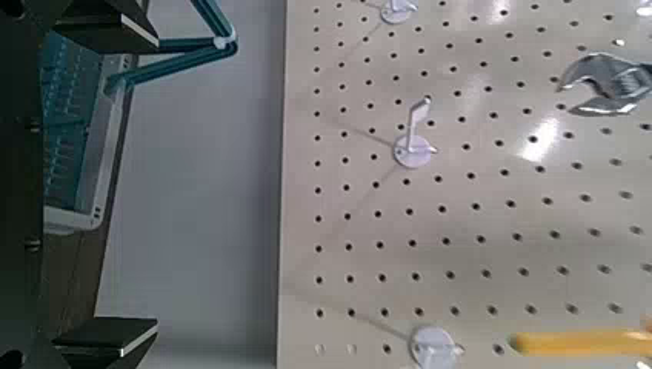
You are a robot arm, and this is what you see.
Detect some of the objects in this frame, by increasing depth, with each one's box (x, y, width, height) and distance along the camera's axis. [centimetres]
- yellow tool handle: [509, 331, 143, 26], 17.0 cm
- silver adjustable wrench: [558, 52, 94, 65], 20.9 cm
- white pegboard hook: [411, 326, 53, 43], 26.7 cm
- teal plastic basket: [42, 32, 61, 177], 30.3 cm
- white pegboard: [278, 0, 374, 369], 31.2 cm
- white pegboard hook: [394, 97, 44, 72], 32.0 cm

